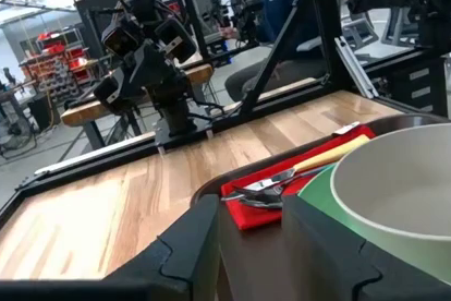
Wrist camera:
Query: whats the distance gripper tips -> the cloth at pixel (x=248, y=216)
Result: 313 mm.
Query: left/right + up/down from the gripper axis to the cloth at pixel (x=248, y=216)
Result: Right: 19 mm, down: 158 mm.
